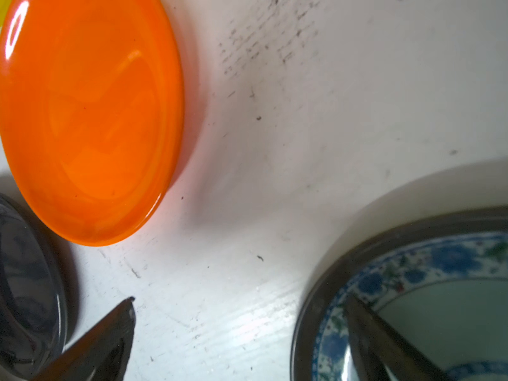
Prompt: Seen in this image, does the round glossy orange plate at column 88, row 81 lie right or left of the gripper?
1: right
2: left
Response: 2

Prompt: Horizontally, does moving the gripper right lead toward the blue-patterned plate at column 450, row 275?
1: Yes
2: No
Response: 1

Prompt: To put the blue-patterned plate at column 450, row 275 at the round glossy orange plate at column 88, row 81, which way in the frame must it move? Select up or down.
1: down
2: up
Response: 2

